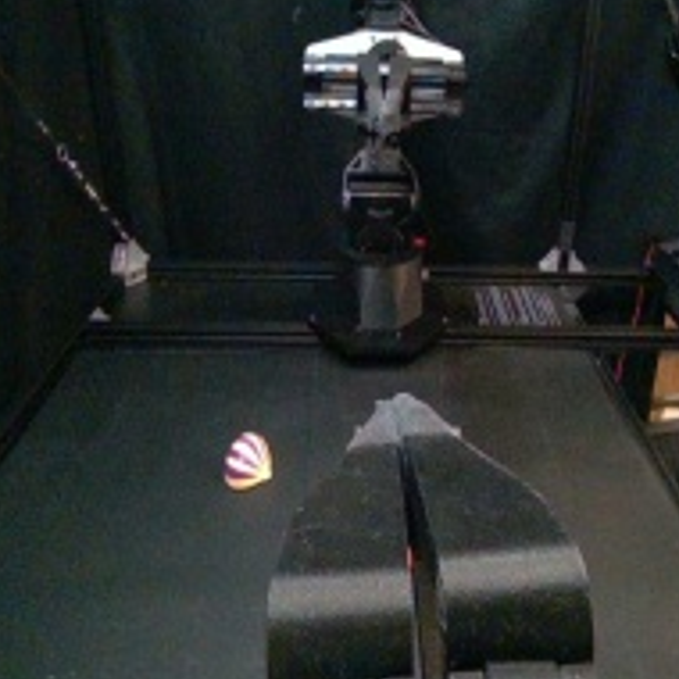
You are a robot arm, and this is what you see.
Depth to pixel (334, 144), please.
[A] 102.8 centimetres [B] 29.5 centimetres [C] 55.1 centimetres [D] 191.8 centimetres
A
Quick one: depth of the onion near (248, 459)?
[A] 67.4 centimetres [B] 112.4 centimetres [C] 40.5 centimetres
A
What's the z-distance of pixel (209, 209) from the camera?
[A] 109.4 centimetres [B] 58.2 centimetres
A
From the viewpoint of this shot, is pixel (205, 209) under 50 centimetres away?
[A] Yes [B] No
B
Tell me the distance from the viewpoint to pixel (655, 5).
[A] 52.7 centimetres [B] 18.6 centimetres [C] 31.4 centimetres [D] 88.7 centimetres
D
